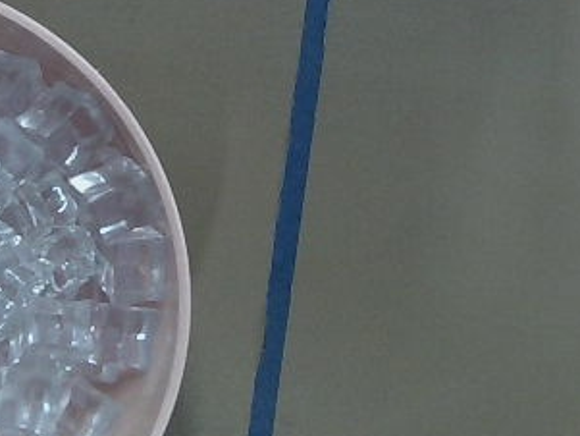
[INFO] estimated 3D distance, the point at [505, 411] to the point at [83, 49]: 22.9 cm
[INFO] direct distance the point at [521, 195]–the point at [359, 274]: 7.4 cm
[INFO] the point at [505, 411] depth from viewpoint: 37.4 cm
